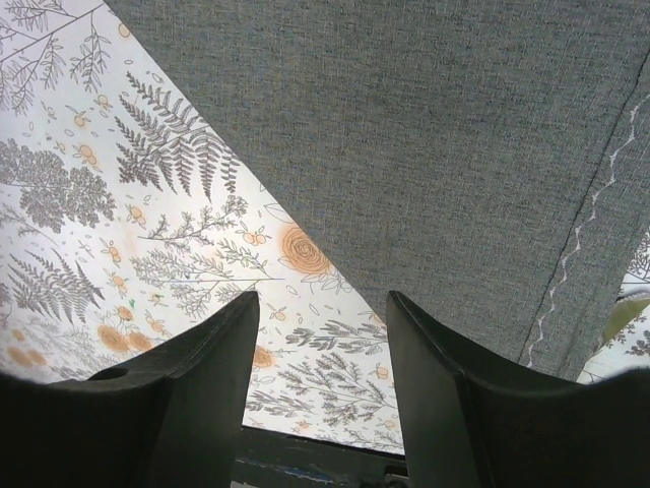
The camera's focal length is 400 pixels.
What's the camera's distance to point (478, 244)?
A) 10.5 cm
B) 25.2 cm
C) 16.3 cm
B
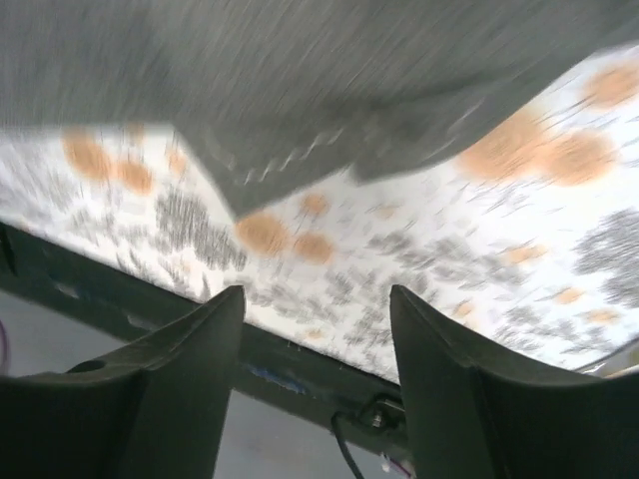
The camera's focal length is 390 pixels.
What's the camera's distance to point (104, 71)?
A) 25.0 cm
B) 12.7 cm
A
